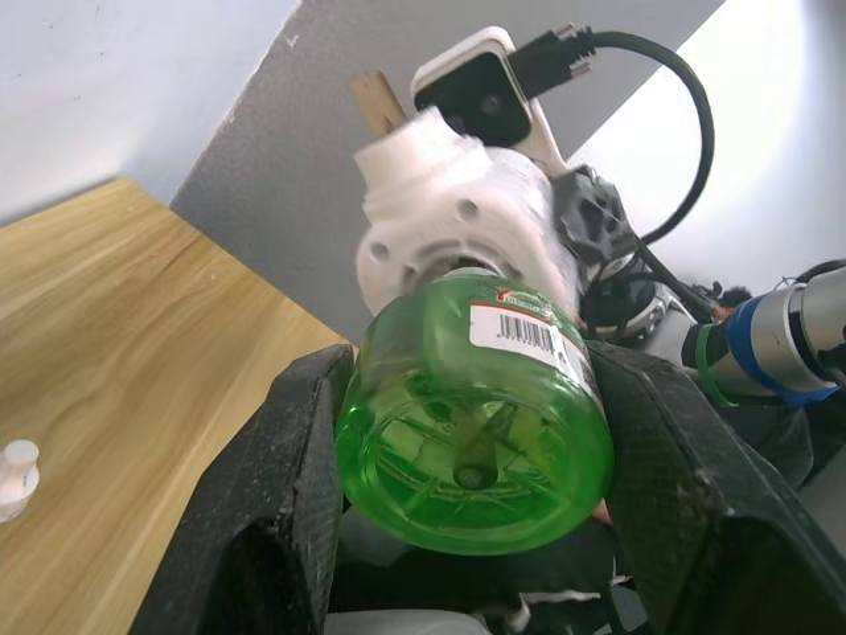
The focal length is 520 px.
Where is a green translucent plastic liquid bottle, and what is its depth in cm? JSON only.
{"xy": [473, 442], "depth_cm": 8.1}
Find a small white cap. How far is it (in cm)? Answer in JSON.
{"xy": [24, 482], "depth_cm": 24.1}
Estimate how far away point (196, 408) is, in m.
0.350
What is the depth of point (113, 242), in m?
0.415
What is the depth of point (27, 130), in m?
0.323
